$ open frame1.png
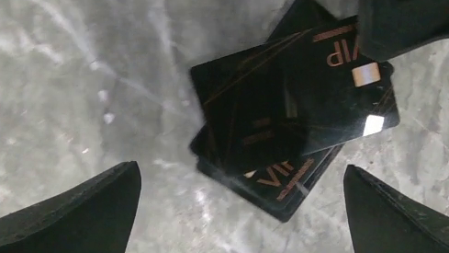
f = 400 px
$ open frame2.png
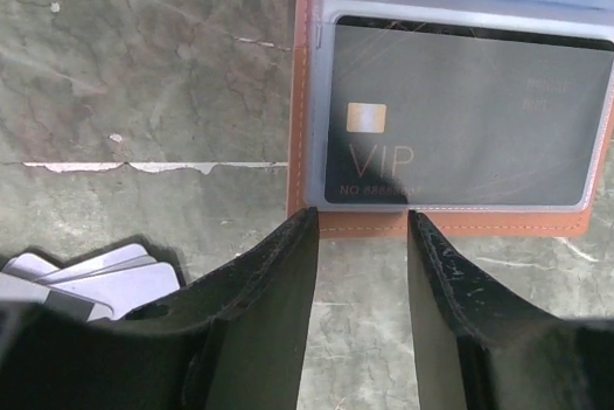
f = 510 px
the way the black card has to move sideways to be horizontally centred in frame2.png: left.
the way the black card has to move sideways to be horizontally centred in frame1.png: left.
